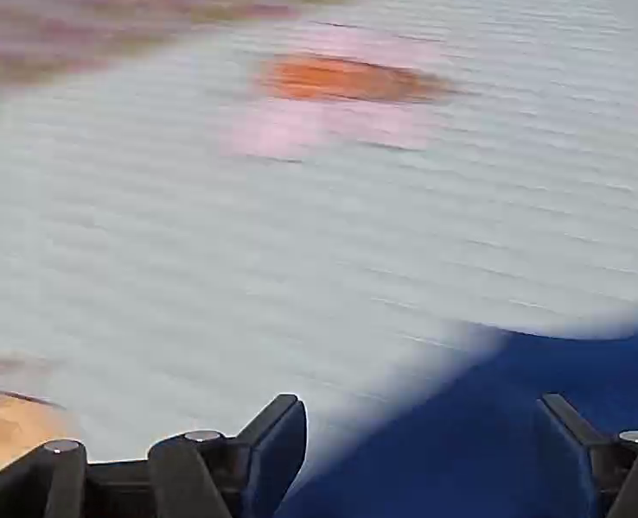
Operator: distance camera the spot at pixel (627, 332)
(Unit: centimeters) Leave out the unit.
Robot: 22.1
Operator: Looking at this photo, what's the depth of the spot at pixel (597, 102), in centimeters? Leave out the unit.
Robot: 34.2
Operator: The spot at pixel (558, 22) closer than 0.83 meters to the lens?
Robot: Yes.
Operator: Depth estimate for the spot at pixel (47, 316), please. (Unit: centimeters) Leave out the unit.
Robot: 26.9
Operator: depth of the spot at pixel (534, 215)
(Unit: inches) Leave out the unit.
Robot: 10.9
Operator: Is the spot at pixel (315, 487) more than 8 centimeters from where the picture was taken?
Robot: Yes.
